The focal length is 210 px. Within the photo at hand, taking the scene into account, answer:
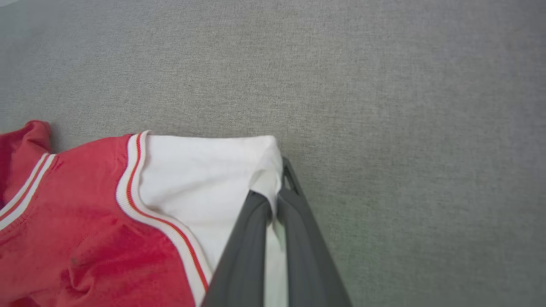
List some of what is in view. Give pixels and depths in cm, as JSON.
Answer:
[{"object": "shirt", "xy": [85, 213], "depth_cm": 15.1}]

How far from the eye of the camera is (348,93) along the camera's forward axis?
15.8cm

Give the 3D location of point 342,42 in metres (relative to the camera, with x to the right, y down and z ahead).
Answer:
(0.058, -0.090, 0.171)

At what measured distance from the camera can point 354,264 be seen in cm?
13.2

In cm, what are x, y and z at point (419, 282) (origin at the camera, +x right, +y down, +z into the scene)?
(9.1, 8.2, 12.4)

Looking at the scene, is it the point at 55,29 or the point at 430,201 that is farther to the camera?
the point at 55,29

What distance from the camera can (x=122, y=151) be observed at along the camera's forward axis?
159 mm

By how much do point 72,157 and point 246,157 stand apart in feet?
0.502

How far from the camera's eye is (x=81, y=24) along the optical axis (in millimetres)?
251

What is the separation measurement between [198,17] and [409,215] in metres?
0.254

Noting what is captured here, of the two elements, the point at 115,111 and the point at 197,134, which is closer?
the point at 197,134

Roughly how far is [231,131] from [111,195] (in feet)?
0.326

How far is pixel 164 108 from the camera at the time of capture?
0.184 meters

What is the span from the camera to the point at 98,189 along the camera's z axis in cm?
15.1

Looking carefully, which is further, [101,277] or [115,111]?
[115,111]

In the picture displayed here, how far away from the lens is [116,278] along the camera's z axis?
0.453ft

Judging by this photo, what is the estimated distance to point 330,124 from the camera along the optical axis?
6.08 inches

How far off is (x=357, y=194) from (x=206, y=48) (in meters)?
0.181
